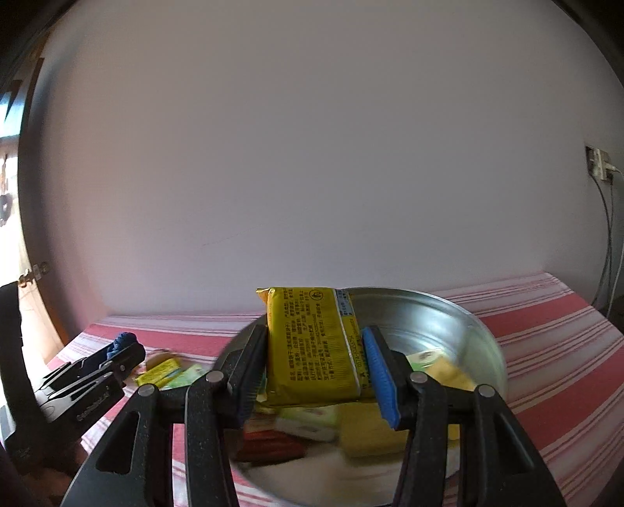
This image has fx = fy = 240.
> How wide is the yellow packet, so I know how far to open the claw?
1.7 inches
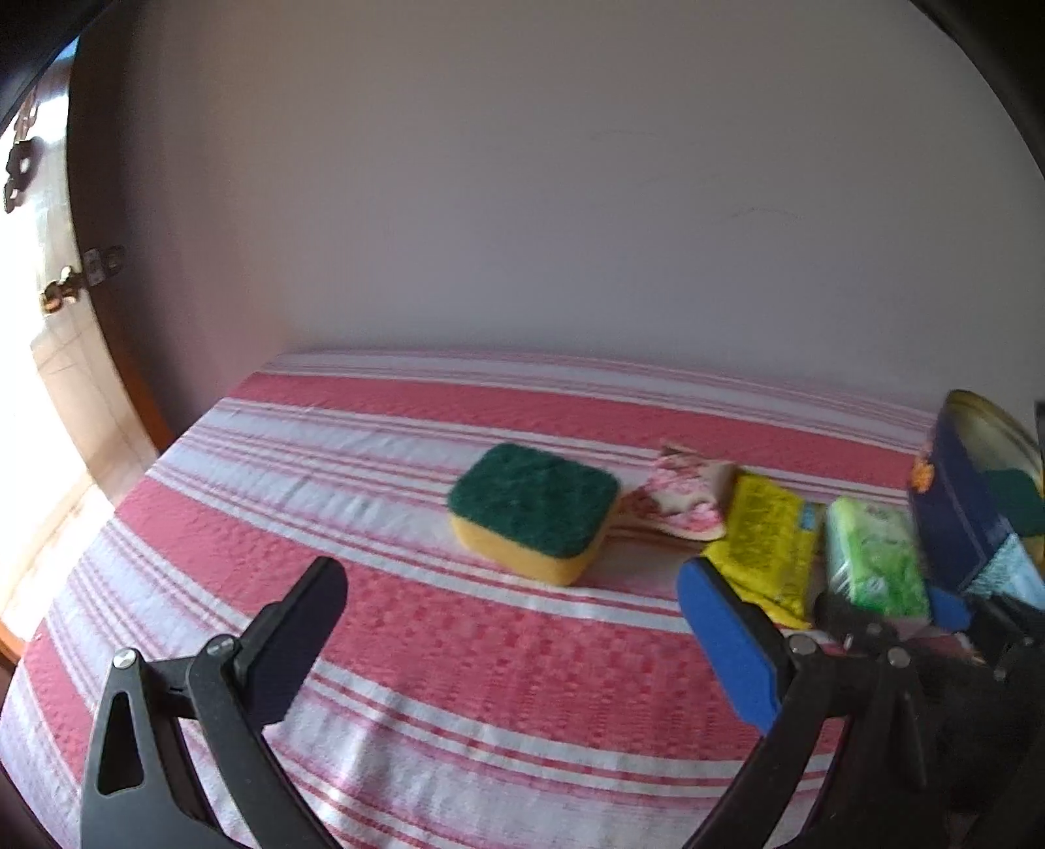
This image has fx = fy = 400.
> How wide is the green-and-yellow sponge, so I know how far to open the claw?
3.0 inches
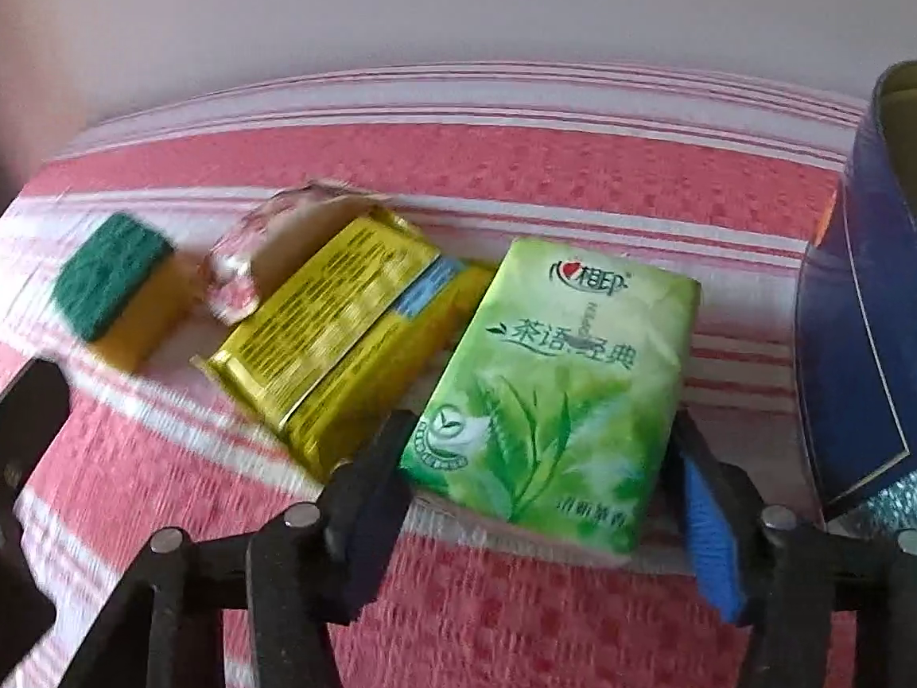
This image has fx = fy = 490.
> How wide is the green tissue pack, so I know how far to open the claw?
2.0 inches
